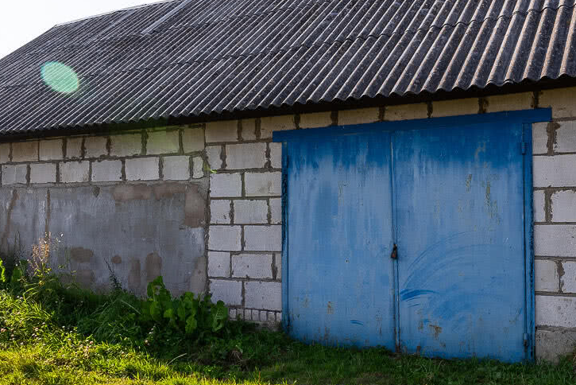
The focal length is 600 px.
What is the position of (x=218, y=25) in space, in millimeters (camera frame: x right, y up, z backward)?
(-1041, 2575, -9822)

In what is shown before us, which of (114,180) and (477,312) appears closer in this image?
(477,312)

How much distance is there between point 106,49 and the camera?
10.8 m

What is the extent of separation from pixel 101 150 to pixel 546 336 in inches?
234

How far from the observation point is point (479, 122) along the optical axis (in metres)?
5.57

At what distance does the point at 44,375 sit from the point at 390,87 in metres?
3.99

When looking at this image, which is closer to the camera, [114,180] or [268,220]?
[268,220]

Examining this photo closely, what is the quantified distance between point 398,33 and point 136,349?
4.50m

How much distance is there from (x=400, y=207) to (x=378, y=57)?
171 cm

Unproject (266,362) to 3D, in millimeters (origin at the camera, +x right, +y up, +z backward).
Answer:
(-198, -1629, -5667)

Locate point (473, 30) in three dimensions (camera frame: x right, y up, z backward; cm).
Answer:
(200, 171, -640)

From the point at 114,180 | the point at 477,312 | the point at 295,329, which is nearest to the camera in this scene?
the point at 477,312

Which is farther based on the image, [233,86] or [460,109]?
[233,86]

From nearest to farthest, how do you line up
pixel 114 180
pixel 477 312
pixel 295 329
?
1. pixel 477 312
2. pixel 295 329
3. pixel 114 180

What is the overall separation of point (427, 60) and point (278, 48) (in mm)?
2433

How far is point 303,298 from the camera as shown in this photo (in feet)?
21.1

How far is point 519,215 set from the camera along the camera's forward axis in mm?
5331

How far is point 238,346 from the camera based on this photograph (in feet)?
19.5

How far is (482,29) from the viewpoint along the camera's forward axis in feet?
20.8

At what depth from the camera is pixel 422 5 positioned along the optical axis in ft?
25.0

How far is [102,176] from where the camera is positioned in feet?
26.7

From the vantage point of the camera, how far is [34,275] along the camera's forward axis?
7.74 m

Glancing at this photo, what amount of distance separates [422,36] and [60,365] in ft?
16.4
